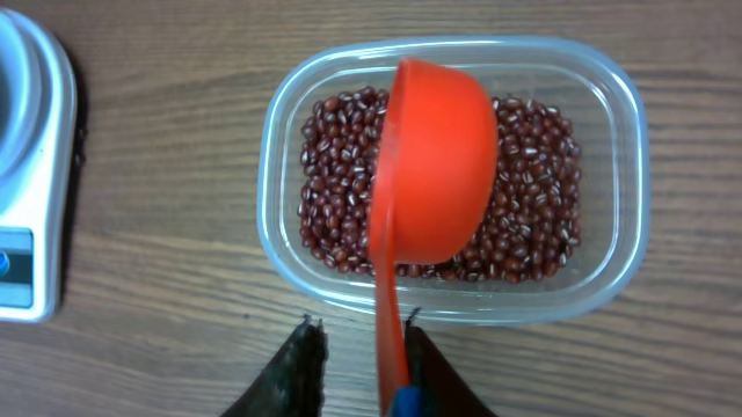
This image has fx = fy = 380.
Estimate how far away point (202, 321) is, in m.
0.245
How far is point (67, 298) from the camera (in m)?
0.266
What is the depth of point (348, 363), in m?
0.224
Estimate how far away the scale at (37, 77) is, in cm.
26.9
